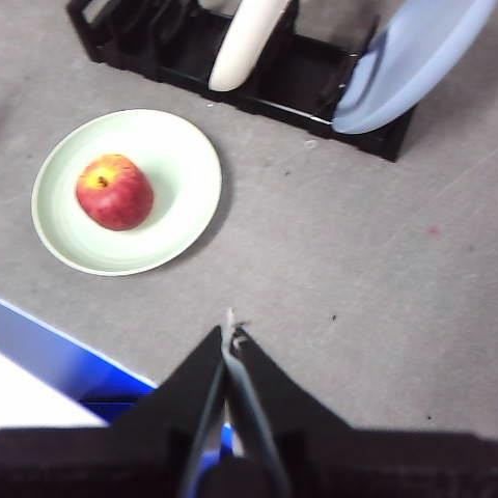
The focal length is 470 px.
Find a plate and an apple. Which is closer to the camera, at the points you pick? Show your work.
Plate: at (175, 156), depth ≈ 52.2 cm
Apple: at (113, 191), depth ≈ 43.9 cm
Depths: 43.9 < 52.2
Closer: apple
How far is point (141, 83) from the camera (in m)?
0.577
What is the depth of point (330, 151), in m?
0.512
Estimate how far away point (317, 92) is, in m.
0.537
